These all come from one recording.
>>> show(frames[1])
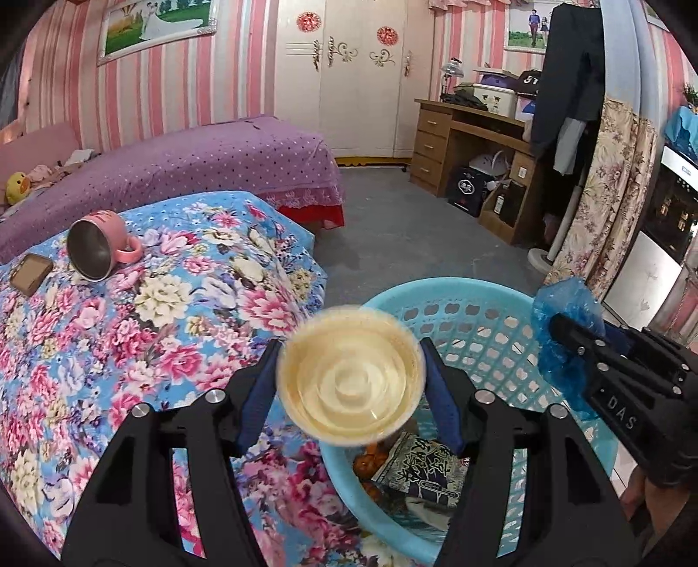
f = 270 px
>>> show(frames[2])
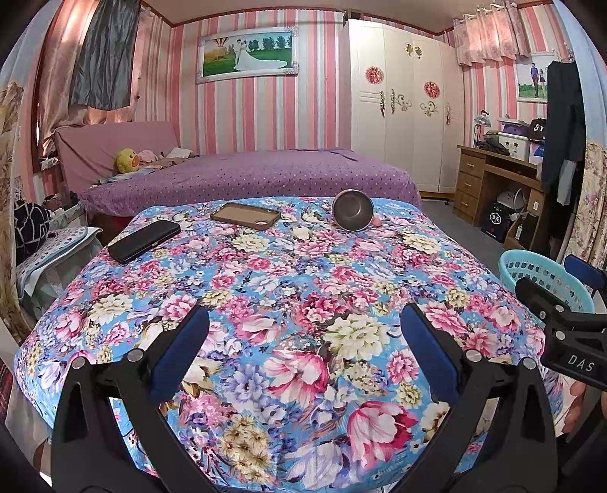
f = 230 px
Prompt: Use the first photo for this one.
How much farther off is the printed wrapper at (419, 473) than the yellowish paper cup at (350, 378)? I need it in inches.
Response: 5.4 inches

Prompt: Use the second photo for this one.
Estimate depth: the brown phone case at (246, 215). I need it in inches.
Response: 19.2 inches

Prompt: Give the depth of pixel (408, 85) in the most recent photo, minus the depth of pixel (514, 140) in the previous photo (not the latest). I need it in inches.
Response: 34.1 inches

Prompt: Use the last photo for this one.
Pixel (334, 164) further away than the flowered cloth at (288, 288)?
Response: yep

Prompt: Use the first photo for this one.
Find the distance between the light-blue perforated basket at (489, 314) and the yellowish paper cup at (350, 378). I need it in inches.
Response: 8.3 inches

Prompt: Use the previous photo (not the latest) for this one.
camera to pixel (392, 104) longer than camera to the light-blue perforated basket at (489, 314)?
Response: yep

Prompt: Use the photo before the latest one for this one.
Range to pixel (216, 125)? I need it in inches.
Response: 66.4 inches

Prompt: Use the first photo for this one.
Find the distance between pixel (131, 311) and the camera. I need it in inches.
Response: 7.2 inches

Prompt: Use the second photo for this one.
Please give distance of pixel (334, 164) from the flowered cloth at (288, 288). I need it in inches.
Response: 44.7 inches

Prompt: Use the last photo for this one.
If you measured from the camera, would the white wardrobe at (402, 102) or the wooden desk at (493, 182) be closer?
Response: the wooden desk

